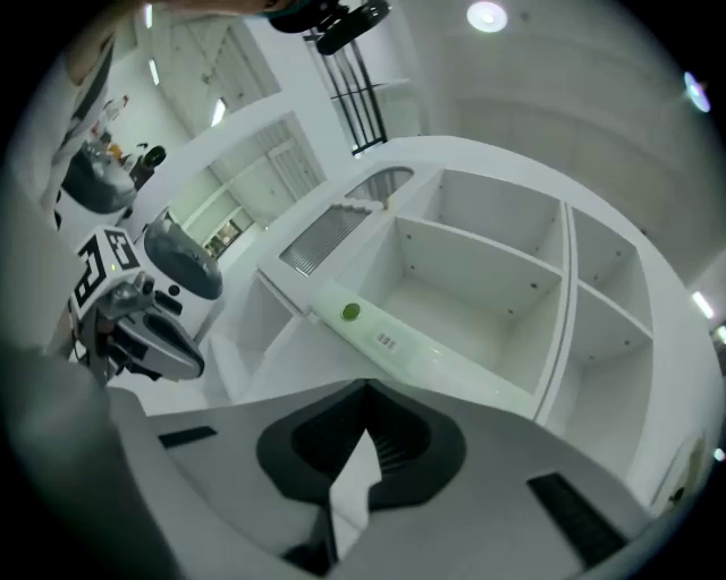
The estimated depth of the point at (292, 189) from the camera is 223.9 cm.
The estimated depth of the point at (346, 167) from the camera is 167.8 cm.
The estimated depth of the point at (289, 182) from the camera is 214.2 cm.
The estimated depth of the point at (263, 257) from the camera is 47.7 cm.
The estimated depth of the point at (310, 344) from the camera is 36.6 cm.
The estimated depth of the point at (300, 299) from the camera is 33.0 cm.
